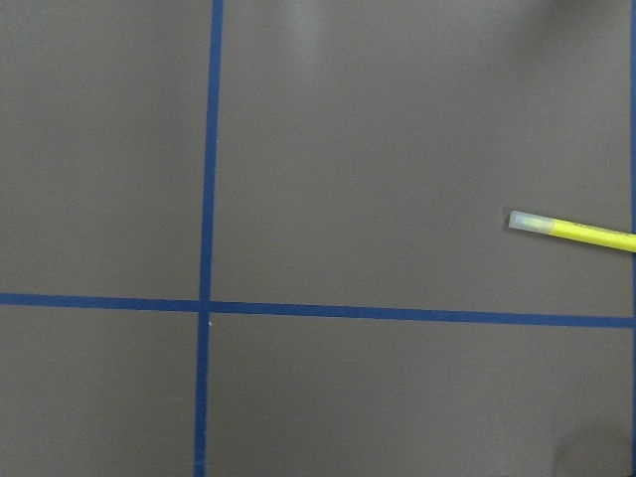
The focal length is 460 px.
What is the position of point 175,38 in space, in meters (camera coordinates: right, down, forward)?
(-0.131, -0.186, 0.423)

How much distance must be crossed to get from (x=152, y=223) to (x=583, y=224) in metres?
0.398

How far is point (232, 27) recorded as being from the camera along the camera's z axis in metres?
0.426

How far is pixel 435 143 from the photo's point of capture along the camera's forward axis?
429mm

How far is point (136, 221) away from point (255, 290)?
12.4 centimetres

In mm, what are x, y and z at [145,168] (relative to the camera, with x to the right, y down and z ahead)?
(-156, -65, 418)

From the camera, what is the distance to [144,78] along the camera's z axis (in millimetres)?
421

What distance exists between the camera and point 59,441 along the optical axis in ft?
1.331

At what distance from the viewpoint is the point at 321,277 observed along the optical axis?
1.378 feet

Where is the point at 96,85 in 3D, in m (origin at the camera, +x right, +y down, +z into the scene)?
(-0.201, -0.141, 0.419)

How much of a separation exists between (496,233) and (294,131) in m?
0.209

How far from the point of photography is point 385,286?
422 millimetres

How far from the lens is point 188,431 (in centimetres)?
41.0

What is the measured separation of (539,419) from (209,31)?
0.469 meters

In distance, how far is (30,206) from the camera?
0.412 metres

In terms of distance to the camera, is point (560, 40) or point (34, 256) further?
point (560, 40)

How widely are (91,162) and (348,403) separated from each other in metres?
0.318

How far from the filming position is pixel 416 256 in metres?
0.424

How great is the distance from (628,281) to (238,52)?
0.422 metres

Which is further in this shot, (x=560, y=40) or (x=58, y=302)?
(x=560, y=40)
